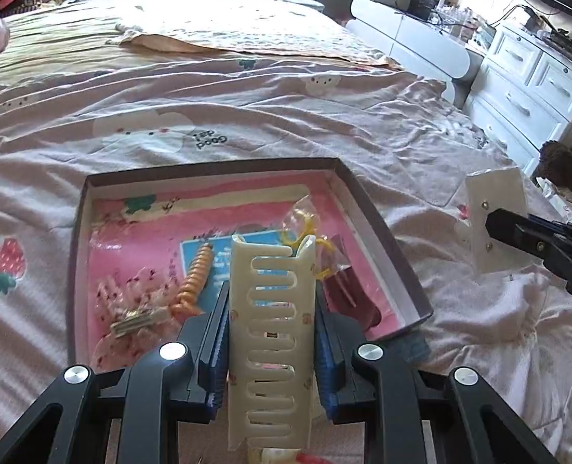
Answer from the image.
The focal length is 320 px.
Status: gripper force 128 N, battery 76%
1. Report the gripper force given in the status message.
128 N
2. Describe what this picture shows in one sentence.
A black gripper holds a cream slotted object above an open box of small accessories on rumpled, patterned fabric.
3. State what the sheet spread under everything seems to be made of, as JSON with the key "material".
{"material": "fabric"}
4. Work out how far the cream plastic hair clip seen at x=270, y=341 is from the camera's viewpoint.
0.091 metres
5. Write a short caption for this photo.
A gripper at work over a box of odds and ends.
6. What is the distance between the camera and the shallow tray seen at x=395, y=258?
0.311 metres
